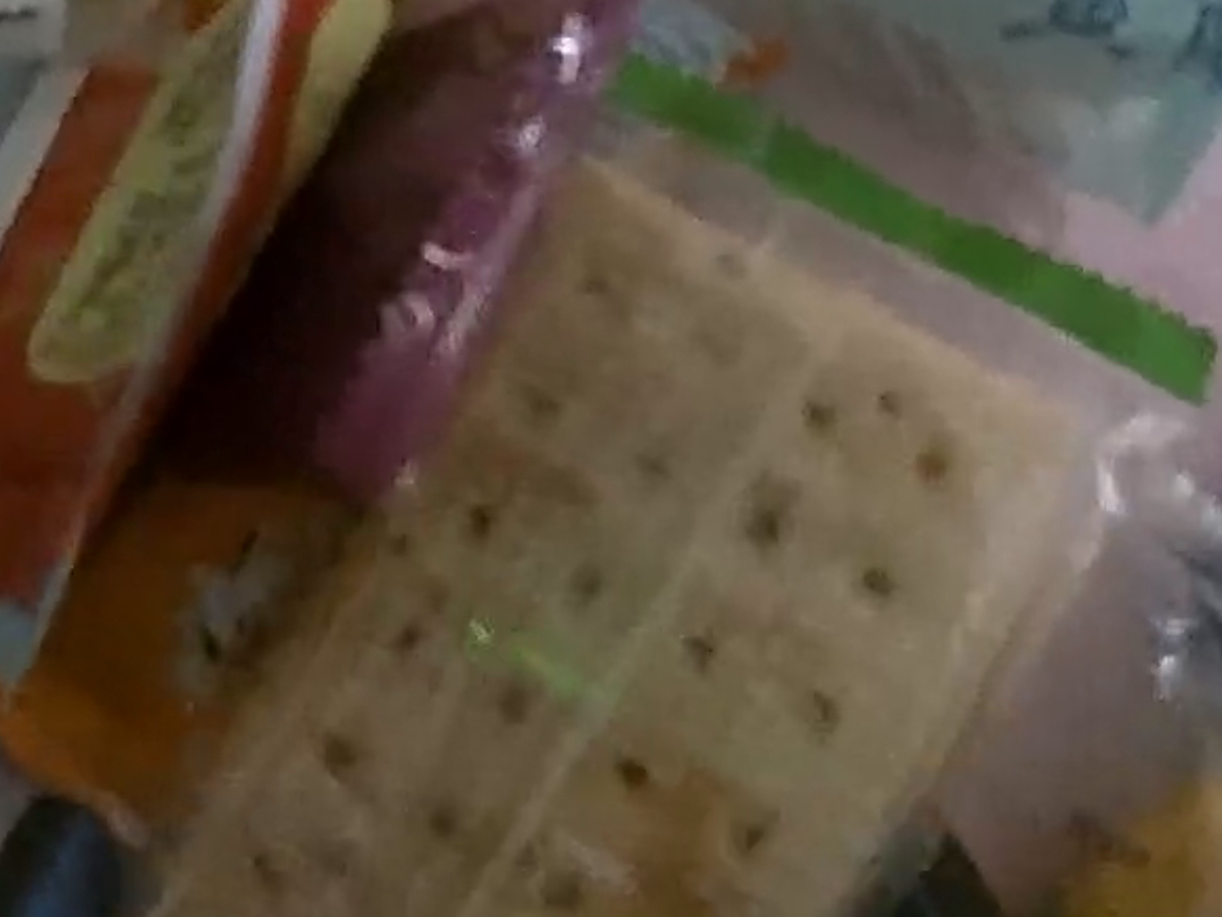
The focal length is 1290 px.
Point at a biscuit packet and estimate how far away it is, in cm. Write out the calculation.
Pixel: (564, 796)
Opposite edges: (320, 583), (868, 915)
Span in pixels = sqrt((868 - 320)**2 + (915 - 583)**2) = 641 px
Real span ~ 5.6 cm
Depth = focal length * real span / span in pixels = 1290 * 5.6 / 641 = 11.3 cm
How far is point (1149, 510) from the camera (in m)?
0.143
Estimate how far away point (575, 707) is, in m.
0.107
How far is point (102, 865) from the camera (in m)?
0.106
